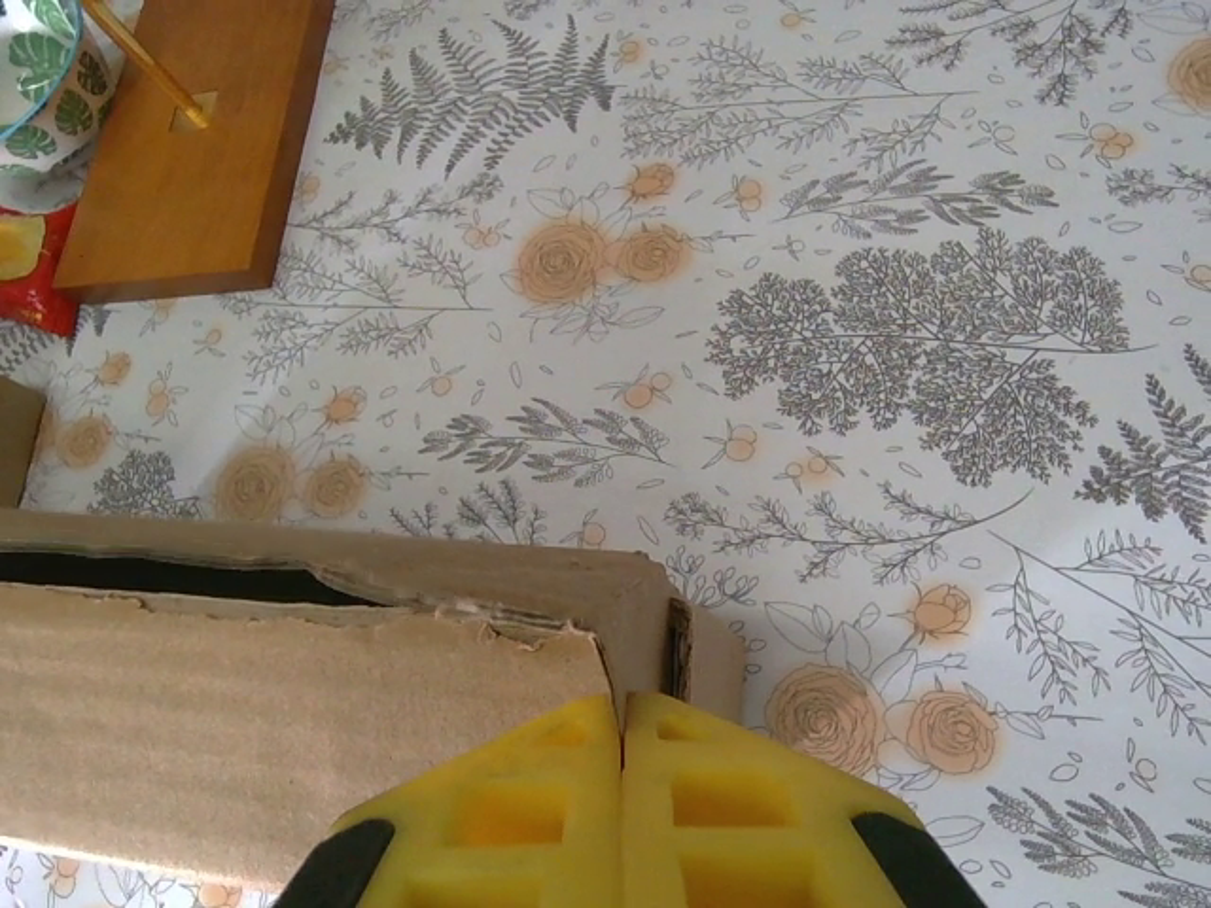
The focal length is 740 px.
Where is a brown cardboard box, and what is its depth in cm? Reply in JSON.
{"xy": [23, 405], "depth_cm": 36.6}
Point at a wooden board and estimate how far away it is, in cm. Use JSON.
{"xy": [182, 207], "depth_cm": 37.7}
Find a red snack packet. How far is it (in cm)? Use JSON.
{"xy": [31, 237], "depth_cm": 38.8}
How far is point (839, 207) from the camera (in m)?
0.315
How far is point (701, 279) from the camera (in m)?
0.318
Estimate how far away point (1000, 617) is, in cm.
25.2
